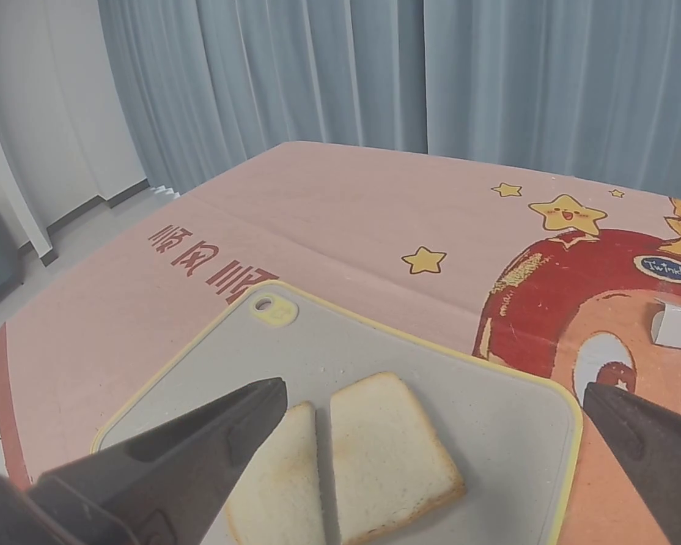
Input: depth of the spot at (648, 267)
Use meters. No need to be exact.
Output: 0.19 meters from the camera.
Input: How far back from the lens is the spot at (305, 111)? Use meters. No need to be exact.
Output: Close to 1.20 meters.
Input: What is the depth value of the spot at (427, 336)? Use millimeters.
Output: Maybe 205 millimeters.
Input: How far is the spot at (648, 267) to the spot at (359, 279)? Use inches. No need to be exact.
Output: It's about 10 inches.
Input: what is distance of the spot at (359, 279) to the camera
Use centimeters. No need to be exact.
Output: It's 26 centimeters away.
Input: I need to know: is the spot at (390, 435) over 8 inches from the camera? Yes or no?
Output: no
